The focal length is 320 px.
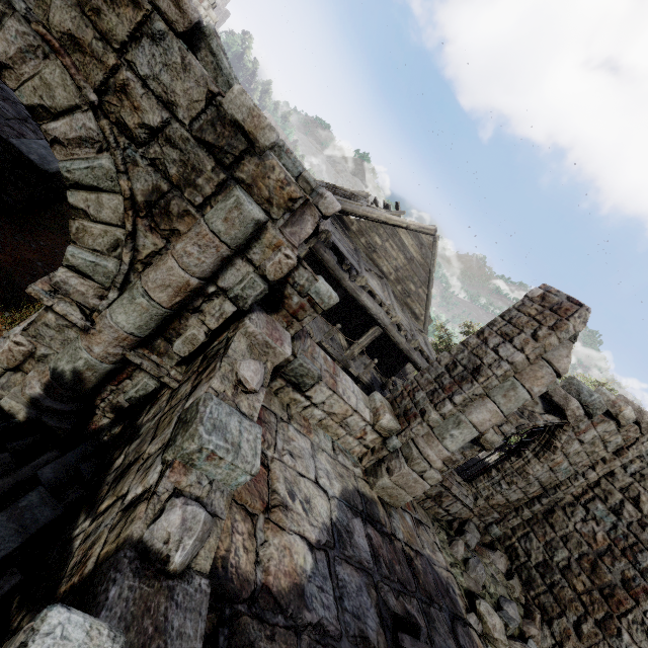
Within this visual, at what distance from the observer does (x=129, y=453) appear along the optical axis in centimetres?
359

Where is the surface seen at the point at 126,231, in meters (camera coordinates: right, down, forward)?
(-2.05, -0.96, 3.36)

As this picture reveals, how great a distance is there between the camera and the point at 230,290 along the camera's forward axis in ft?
12.7

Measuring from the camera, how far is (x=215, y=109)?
3066 millimetres

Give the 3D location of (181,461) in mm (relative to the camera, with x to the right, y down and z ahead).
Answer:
(-1221, 1178, 2781)

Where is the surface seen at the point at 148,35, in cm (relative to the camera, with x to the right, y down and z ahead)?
(-150, -246, 276)

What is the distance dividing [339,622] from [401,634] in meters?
1.17

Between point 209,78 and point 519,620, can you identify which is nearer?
point 209,78

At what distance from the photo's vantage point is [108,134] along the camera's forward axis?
2.95 meters

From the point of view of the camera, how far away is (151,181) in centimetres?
326

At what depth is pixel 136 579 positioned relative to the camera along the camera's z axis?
2.12 m

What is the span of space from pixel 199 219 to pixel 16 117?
23.0ft

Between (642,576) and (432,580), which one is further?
(642,576)

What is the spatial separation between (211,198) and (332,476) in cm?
483

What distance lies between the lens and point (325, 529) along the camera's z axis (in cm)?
458

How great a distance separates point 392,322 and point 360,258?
2792 mm

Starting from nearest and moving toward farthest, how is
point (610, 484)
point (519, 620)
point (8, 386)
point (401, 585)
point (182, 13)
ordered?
point (182, 13), point (8, 386), point (401, 585), point (519, 620), point (610, 484)

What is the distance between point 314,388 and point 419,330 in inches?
429

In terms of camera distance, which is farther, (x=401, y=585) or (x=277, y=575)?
(x=401, y=585)

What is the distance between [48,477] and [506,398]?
7208 mm

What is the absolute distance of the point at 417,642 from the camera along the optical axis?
13.8ft

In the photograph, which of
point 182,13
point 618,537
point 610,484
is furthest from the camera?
point 610,484

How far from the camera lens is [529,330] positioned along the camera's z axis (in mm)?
6484
